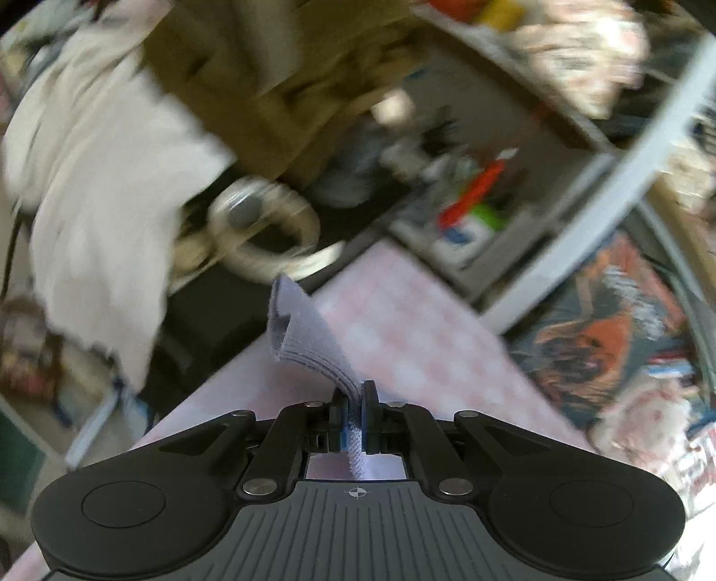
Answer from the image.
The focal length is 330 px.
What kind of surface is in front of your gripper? A pink and white checked surface.
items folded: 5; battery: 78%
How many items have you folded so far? I have folded 5 items so far.
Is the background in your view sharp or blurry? The background is blurry.
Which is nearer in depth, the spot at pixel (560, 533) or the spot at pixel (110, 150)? The spot at pixel (560, 533).
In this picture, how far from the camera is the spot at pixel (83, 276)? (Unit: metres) Roughly 0.161 m.
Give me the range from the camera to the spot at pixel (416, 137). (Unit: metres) Roughly 0.507 m.
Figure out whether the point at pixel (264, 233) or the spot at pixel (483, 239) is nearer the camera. The point at pixel (264, 233).
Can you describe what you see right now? My black gripper is at a thin, greyish piece of fabric standing up over a pink checked surface, with a roll of tape, a shelf of odds and ends and other clutter blurred behind it.
